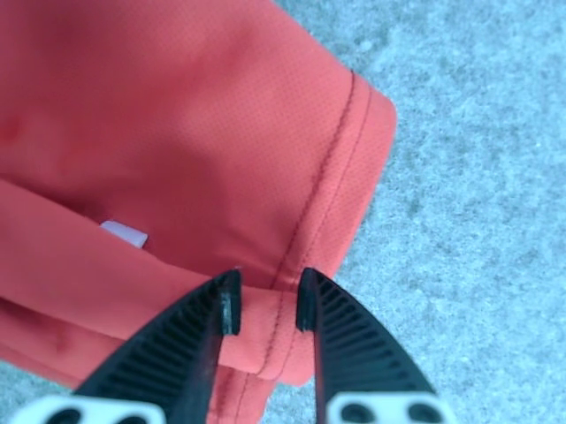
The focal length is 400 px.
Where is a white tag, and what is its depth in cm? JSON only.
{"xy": [125, 234], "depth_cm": 14.1}
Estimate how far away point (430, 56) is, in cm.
14.4
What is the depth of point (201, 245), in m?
0.141
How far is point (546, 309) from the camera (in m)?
0.158
